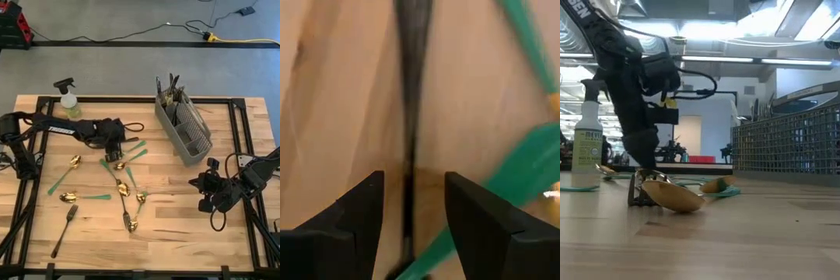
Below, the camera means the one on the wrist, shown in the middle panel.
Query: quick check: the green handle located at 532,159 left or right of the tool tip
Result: right
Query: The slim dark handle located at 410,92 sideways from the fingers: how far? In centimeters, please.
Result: left by 0.1
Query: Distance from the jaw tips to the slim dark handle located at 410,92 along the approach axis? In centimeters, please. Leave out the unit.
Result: 1.6
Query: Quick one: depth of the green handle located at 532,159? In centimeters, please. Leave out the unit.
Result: 10.0
